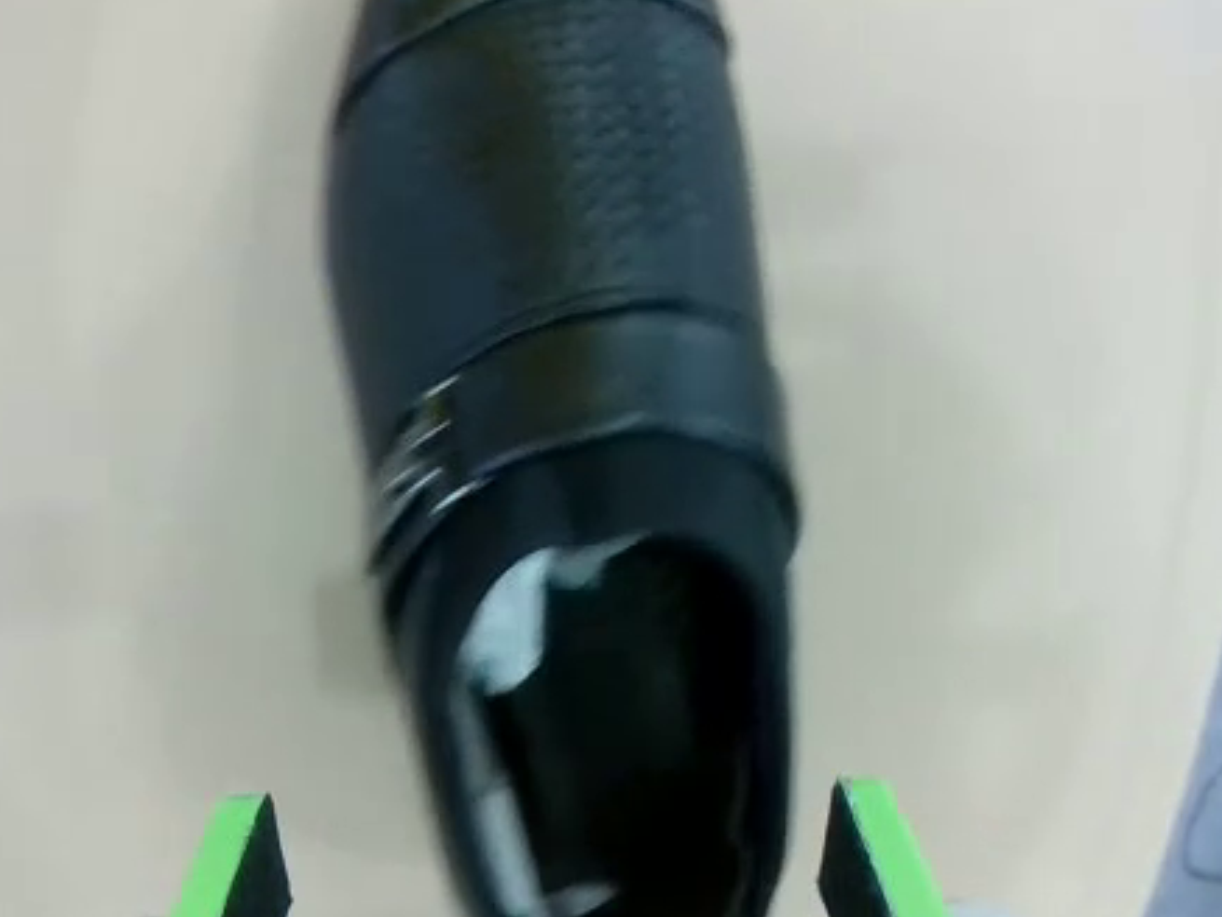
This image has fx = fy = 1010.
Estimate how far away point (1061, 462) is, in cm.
25.9
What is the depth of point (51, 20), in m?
0.211
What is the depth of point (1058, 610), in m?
0.268
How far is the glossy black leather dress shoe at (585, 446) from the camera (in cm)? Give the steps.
True span ≈ 7.1 cm
Opposite edges: (375, 479), (781, 417)
Span in the image = sqrt((781 - 375)^2 + (479 - 417)^2) = 411 px
Distance = focal length * true span / span in the image = 1010 * 7.1 / 411 = 17.4 cm
